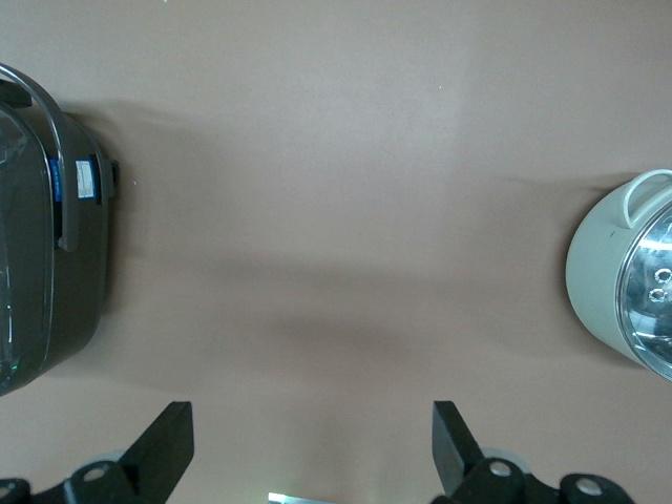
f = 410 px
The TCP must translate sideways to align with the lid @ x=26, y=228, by 12.5 inches to the left.
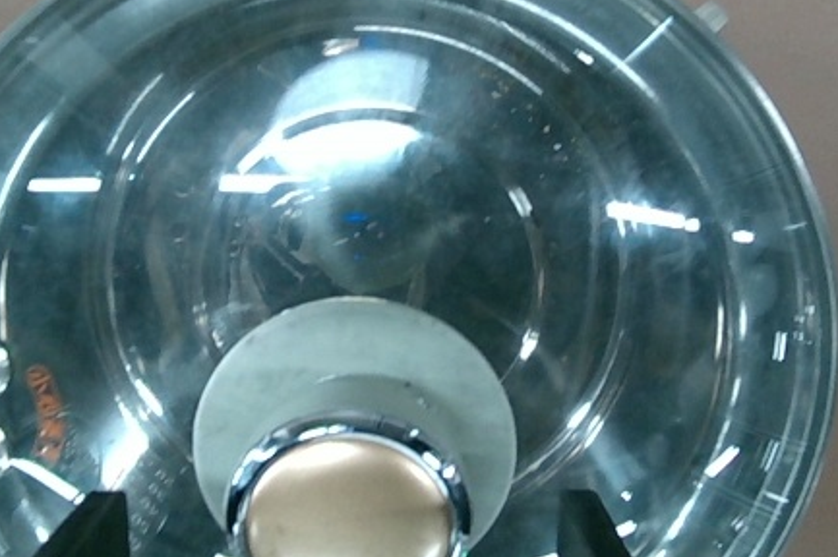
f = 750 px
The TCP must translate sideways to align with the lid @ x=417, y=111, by 0.7 inches to the right.
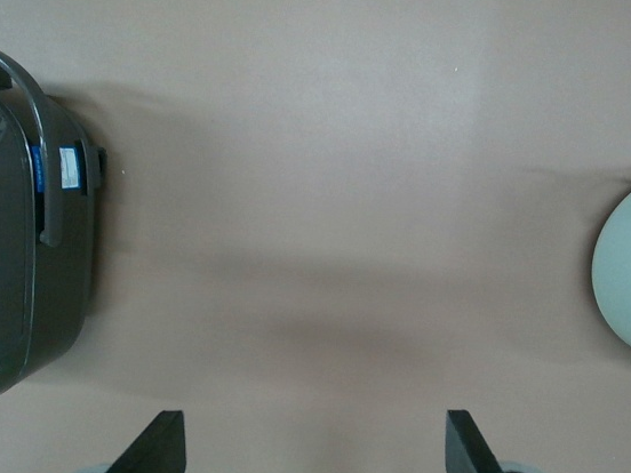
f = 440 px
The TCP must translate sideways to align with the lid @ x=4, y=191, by 12.5 inches to the left.
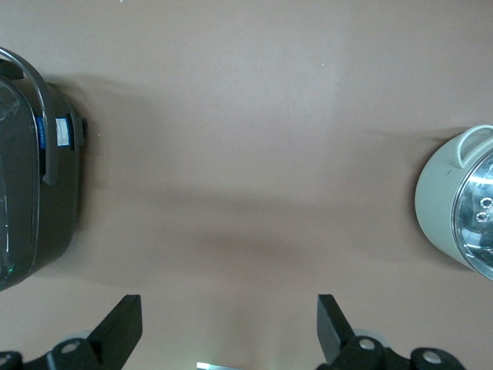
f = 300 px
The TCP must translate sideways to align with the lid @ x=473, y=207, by 13.5 inches to the right.
